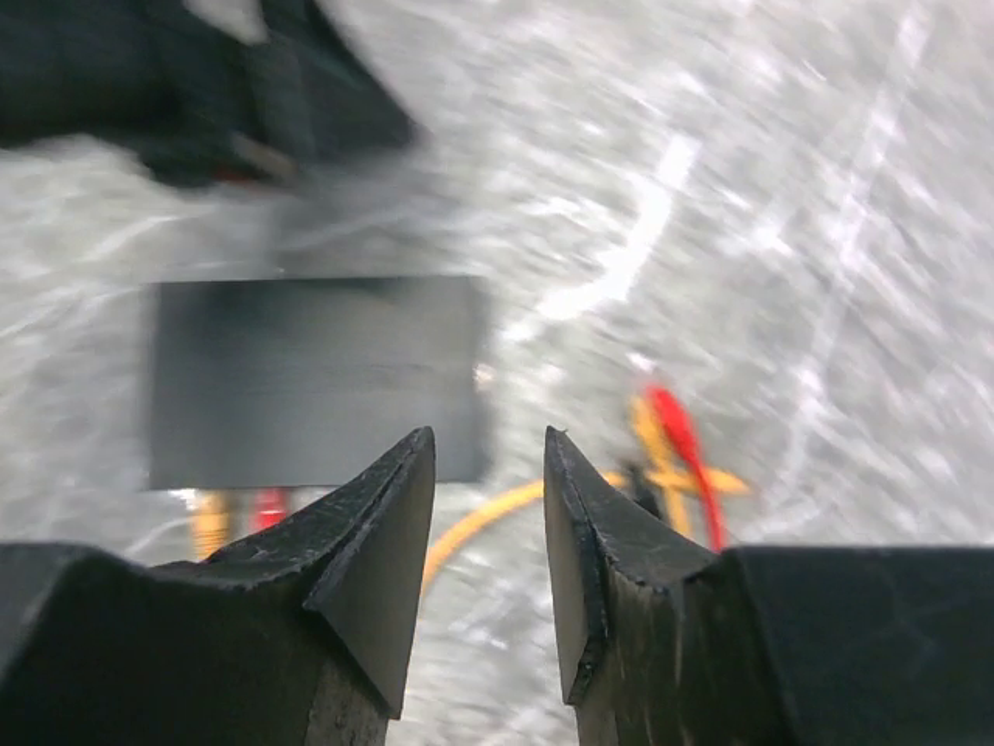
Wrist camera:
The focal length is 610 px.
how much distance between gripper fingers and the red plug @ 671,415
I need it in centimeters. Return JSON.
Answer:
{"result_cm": 17.1}
